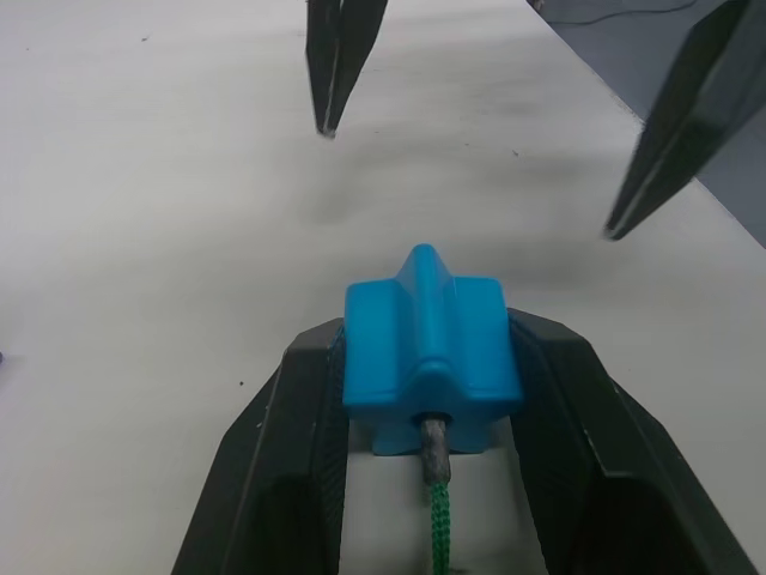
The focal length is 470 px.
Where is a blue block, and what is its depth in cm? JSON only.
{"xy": [431, 359], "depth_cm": 7.2}
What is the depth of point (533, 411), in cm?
7.4
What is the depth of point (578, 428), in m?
0.061
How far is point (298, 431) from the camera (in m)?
0.062
